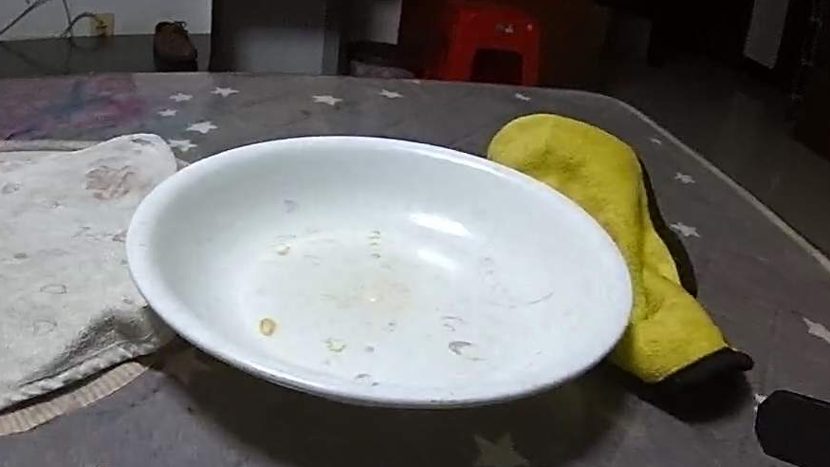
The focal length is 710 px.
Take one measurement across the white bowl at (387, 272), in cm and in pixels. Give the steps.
Physical size ~ 21.8 cm
Edges: (126, 244), (631, 298)
Size in pixels = sqrt((631 - 126)**2 + (298 - 244)**2) = 508 px
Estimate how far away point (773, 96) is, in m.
3.87
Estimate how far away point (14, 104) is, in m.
0.56
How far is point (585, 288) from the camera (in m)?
0.31
